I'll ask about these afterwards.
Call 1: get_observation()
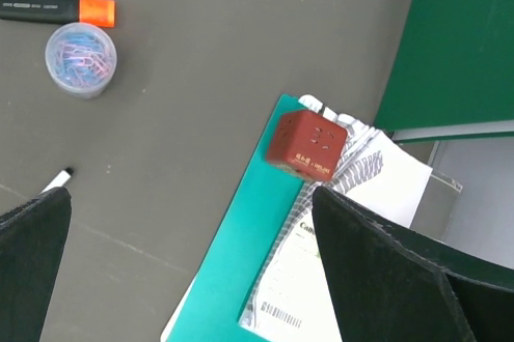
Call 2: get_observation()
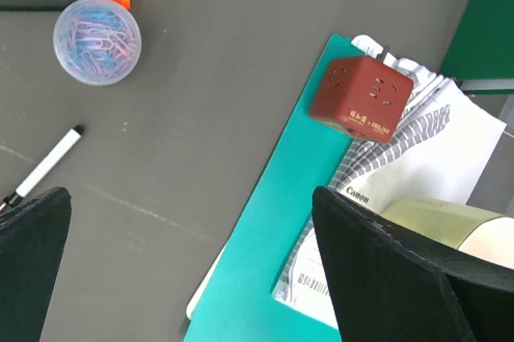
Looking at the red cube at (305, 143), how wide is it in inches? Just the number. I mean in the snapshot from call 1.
3
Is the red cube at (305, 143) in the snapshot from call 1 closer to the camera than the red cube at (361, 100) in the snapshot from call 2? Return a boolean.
False
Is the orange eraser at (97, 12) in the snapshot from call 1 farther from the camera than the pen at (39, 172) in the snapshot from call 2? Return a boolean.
True
